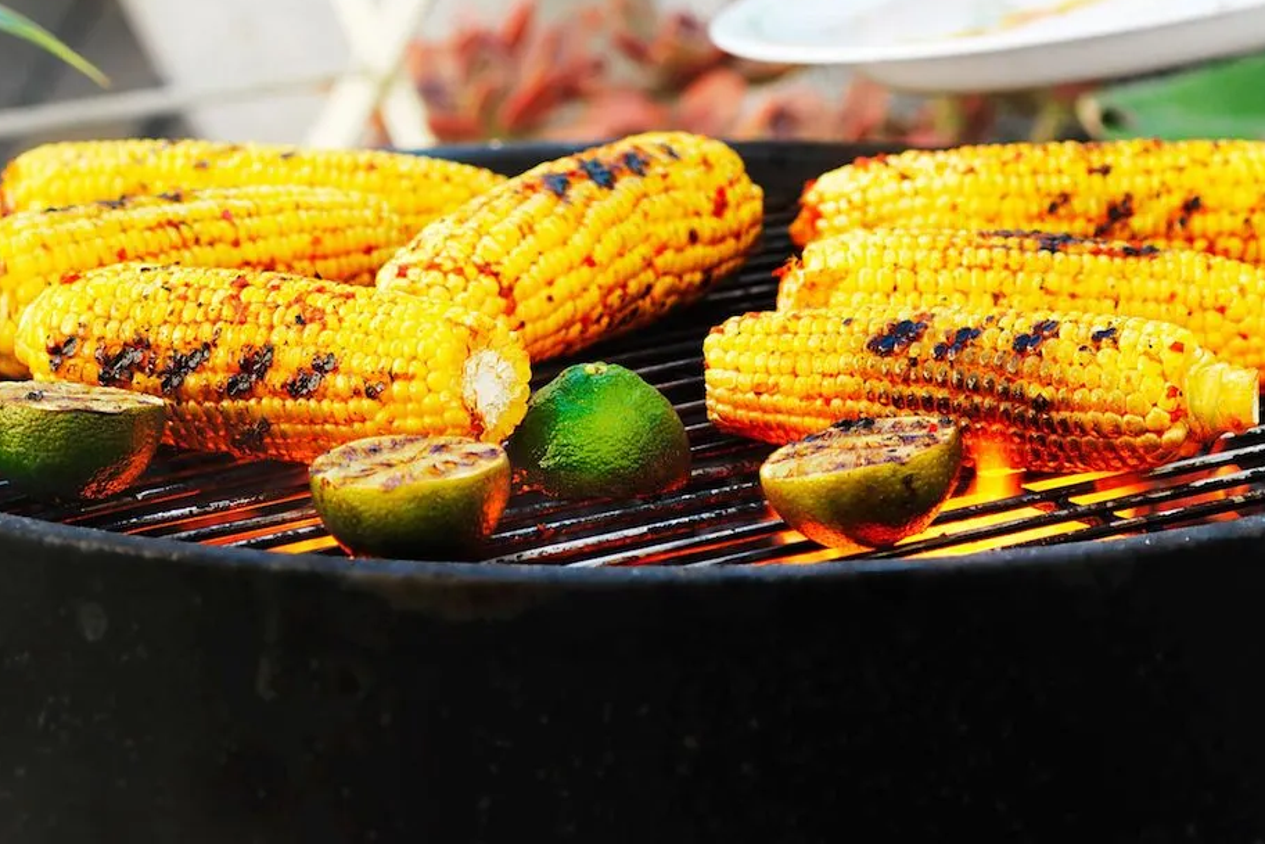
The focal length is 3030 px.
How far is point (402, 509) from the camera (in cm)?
73.8
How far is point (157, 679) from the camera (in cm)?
72.3
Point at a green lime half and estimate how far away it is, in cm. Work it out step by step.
Position in the image: (863, 480)
Endpoints: (768, 500), (960, 459)
Size in pixels = √((960 − 768)² + (500 − 459)²) = 196 px
Real size ≈ 4.9 cm
Depth = focal length × real size / size in pixels = 3030 × 4.9 / 196 = 75.8 cm
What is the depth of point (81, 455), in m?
0.783
